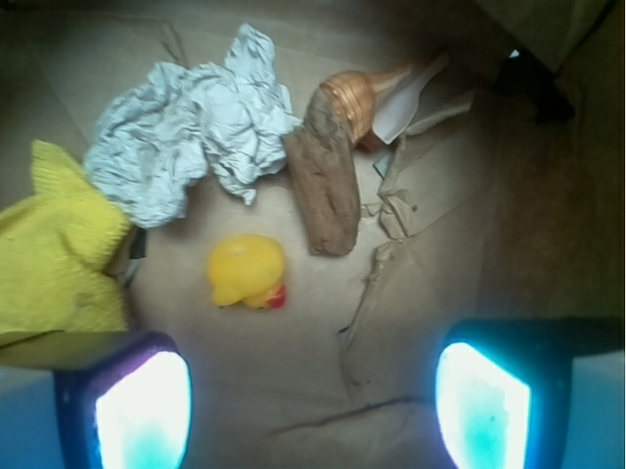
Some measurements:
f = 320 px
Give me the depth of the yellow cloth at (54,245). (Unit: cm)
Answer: Approx. 10.0 cm.
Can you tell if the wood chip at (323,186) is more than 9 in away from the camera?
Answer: No.
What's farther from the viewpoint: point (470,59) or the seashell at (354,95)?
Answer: Point (470,59).
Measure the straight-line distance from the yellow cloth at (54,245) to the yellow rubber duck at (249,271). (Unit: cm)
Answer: Approx. 6.6 cm.
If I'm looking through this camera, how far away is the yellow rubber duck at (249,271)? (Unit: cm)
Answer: Approx. 12.2 cm.
